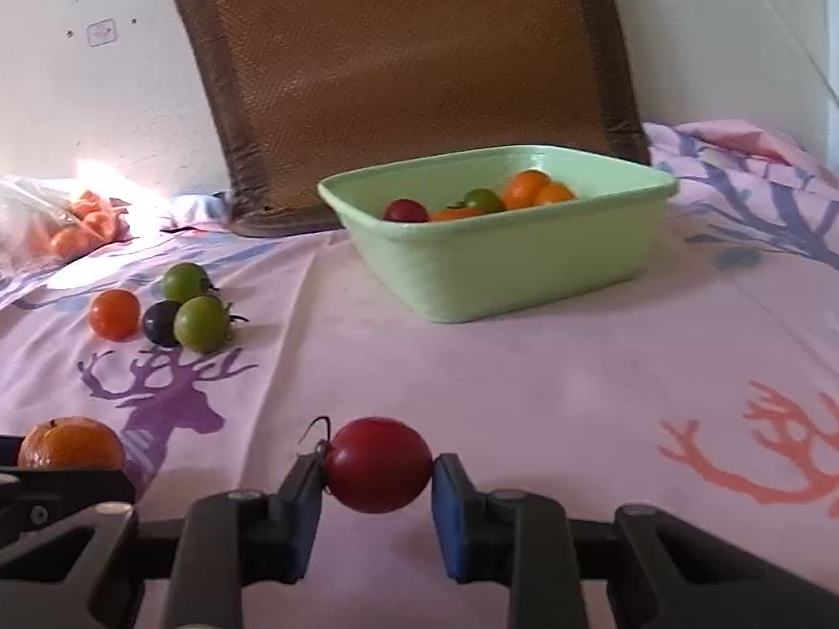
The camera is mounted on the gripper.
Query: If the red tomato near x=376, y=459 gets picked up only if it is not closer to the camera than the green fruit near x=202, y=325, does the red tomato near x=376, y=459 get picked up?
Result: No
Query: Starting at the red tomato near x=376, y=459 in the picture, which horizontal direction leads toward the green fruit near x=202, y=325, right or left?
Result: Left
